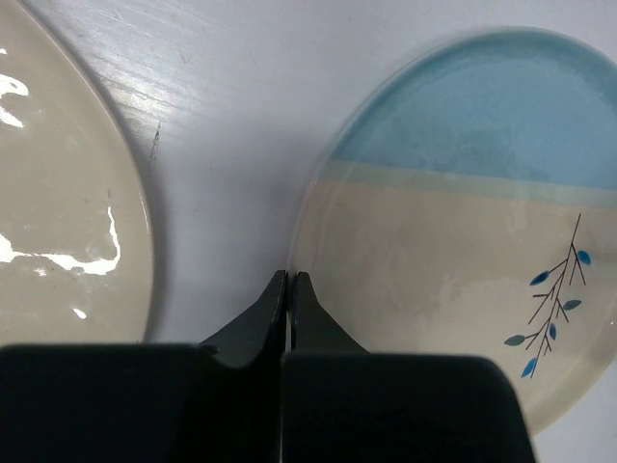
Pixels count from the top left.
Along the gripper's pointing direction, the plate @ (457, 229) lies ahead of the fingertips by 29 millimetres.
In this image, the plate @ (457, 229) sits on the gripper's right.
